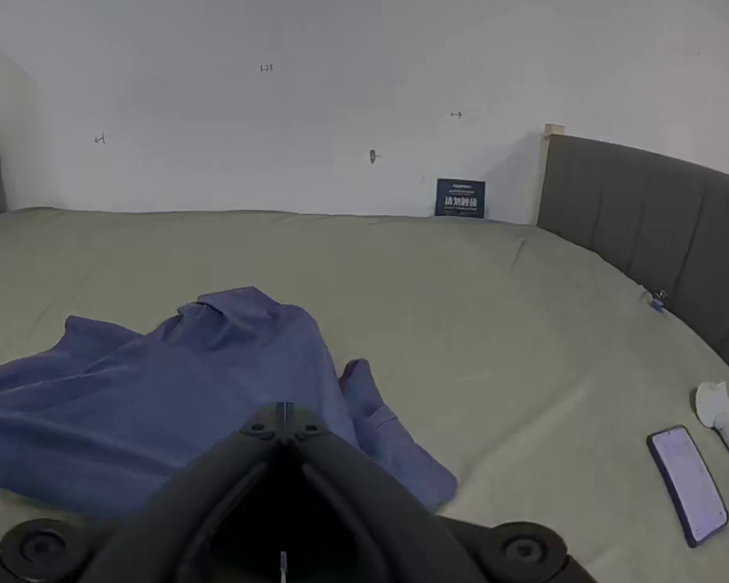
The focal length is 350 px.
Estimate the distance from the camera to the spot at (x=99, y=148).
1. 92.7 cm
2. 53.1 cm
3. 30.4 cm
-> 1
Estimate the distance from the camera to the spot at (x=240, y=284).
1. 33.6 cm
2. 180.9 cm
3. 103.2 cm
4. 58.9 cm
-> 4
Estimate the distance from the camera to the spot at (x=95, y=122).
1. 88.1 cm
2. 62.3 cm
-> 1
